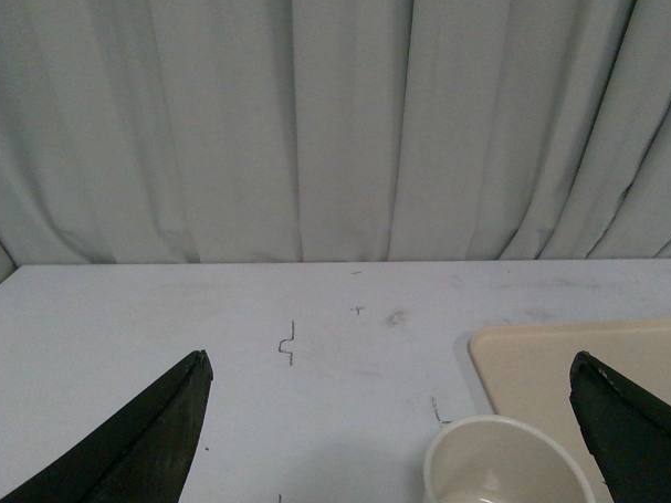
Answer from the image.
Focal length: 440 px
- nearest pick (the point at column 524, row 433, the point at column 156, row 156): point at column 524, row 433
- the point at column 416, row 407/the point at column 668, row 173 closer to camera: point at column 416, row 407
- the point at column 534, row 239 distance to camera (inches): 23.6
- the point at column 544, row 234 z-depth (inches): 23.5
